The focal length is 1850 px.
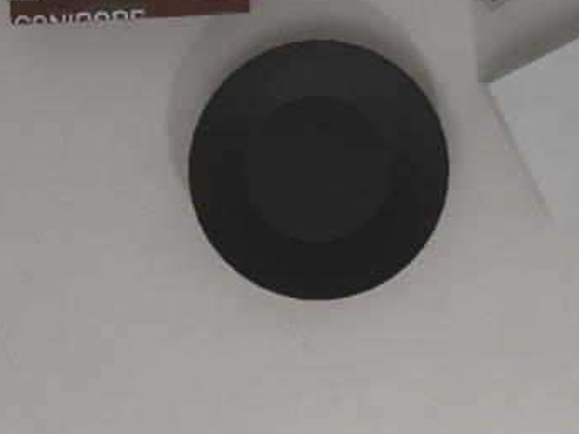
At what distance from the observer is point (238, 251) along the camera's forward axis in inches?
52.88

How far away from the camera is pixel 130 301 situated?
136.2 centimetres

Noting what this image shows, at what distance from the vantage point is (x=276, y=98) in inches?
52.97

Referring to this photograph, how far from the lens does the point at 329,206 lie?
1.358 meters

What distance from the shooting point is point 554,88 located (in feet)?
4.315
